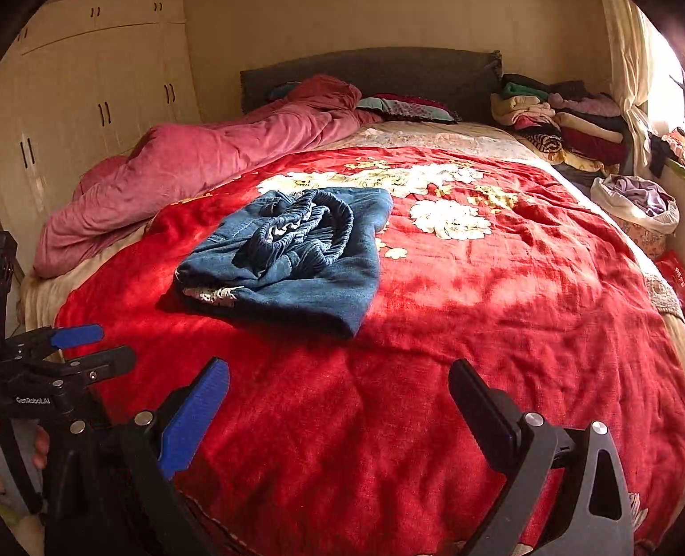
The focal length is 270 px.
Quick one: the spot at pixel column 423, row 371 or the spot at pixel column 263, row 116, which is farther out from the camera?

Probably the spot at pixel column 263, row 116.

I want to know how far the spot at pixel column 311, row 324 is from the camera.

It's 19.8 centimeters away.

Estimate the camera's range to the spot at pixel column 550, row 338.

17.2 centimeters, roughly.

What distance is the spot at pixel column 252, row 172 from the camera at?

About 66.5 centimeters from the camera.

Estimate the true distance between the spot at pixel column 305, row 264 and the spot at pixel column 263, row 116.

Just about 142.4 centimeters.

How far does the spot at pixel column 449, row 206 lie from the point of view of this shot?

The spot at pixel column 449, row 206 sits about 36.4 centimeters away.

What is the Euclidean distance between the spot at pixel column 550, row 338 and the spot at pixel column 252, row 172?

Estimated: 72.2 centimeters.

